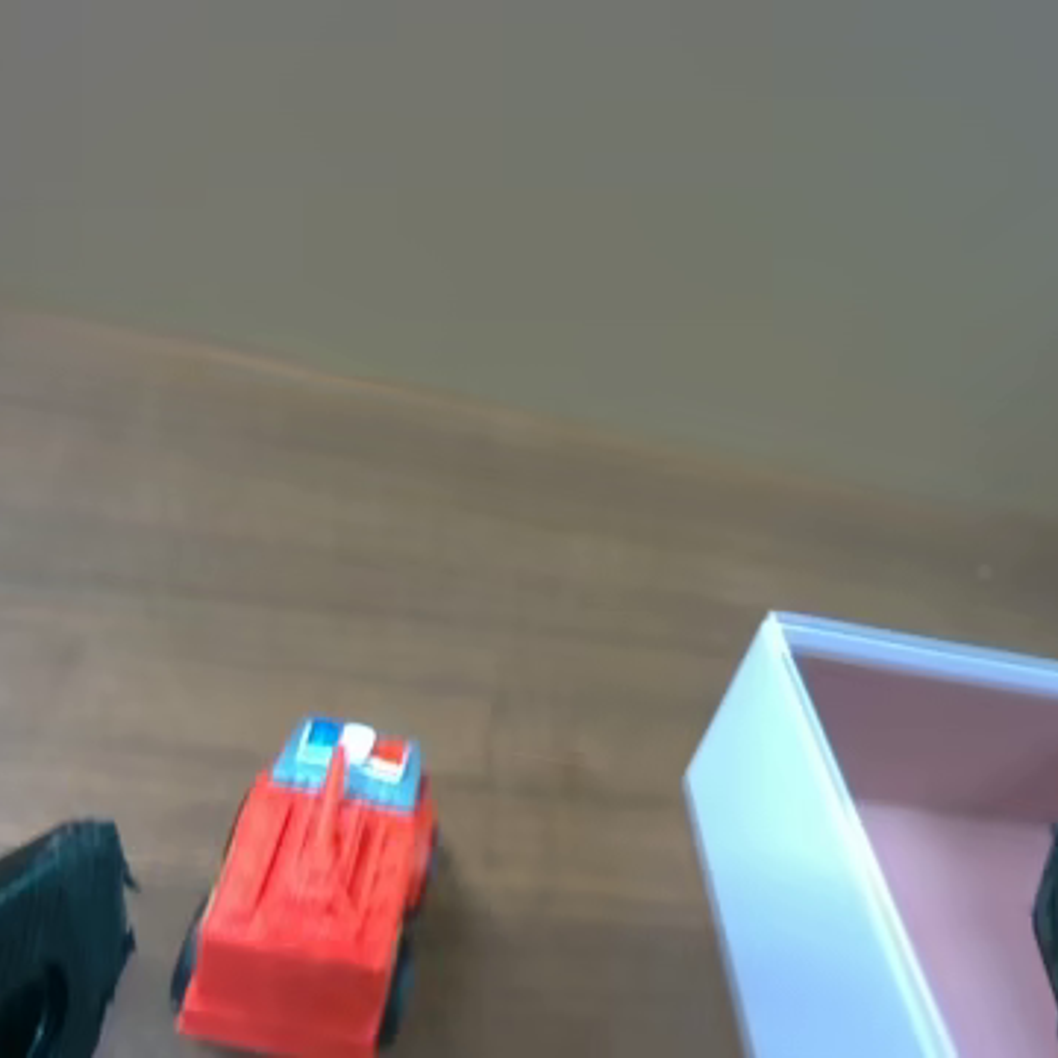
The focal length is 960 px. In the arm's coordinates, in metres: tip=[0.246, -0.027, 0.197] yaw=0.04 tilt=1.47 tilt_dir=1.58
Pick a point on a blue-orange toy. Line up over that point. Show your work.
Blue-orange toy: pixel (295, 956)
Going straight down, the gripper lands: below the image
Error right in the image ≈ -0.029 m
Error up in the image ≈ 0.077 m
Image right, in the arm's axes = (cos(yaw), sin(yaw)) = (cos(0.04), sin(0.04)) = (0.999, 0.040)
Image up, in the arm's axes = (-sin(yaw), cos(yaw)) = (-0.040, 0.999)
Move = error right × image right + error up × image up = -0.029 × (0.999, 0.040) + 0.077 × (-0.040, 0.999) = (-0.032, 0.076) m
Goal = tip + move = (0.246, -0.027) + (-0.032, 0.076) = (0.214, 0.049) m
Length of the move = √((-0.032)² + 0.076²) = 0.082 m
Lined up before moving (within 0.02 m)? 0.082 ≥ 0.02, so no
